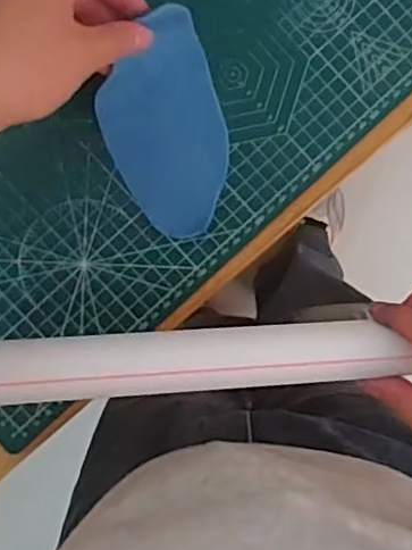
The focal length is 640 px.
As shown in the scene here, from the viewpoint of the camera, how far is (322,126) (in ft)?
1.30

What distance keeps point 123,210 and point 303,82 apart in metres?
0.14

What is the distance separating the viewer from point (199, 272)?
415 mm

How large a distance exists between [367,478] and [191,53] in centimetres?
28.9

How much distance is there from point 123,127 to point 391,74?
0.570ft

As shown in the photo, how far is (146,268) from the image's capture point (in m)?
0.42

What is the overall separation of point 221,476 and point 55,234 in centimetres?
17.7

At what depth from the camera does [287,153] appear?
0.40 metres

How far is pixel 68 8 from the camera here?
1.003 ft

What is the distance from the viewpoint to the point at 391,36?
0.38 m

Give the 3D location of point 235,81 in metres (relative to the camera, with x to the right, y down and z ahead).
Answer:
(0.019, -0.123, 0.392)

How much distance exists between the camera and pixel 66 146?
403 millimetres

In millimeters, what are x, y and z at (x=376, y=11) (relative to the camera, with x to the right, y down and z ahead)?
(108, -167, 380)

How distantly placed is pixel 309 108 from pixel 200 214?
0.317 feet

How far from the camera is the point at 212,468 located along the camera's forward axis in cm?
41.2

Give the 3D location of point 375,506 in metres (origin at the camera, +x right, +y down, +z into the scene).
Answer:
(0.101, 0.132, 0.399)

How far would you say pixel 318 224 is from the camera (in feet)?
3.84
